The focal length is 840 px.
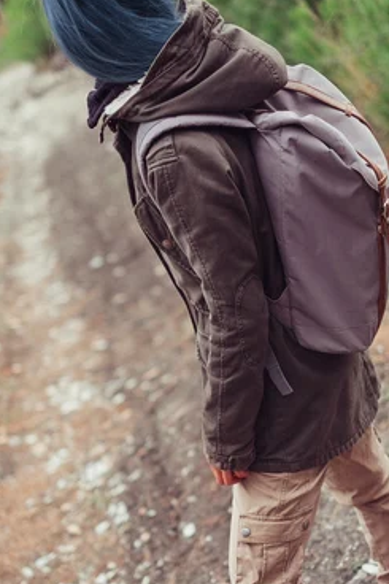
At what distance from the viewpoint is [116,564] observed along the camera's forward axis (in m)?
3.72

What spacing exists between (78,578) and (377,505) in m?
1.98

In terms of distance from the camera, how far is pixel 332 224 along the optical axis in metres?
1.76

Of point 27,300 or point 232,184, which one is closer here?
point 232,184

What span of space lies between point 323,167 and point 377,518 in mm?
1003

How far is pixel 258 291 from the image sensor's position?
174 cm

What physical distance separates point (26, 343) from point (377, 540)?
4.62 meters

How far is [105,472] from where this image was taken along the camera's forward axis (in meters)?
4.50

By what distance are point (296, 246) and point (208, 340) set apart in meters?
0.27

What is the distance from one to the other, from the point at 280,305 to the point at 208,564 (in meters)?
1.90

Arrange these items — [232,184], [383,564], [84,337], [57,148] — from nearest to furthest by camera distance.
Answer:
[232,184] < [383,564] < [84,337] < [57,148]

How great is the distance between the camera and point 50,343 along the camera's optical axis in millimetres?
6398

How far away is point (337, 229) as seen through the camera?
1.77m

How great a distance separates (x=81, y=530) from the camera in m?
4.08

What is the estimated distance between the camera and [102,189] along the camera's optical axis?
30.6 feet

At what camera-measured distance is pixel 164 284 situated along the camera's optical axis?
6.47m

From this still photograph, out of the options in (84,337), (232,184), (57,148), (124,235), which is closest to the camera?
(232,184)

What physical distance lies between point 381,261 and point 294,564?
725mm

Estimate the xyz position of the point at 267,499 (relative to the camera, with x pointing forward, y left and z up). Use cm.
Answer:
(188, -17, -47)

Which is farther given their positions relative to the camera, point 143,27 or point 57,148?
point 57,148

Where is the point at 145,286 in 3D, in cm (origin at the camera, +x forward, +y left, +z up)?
(663, 39, 4)

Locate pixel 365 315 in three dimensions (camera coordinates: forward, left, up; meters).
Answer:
(1.84, -0.37, -0.05)

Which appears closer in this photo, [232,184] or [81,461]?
[232,184]
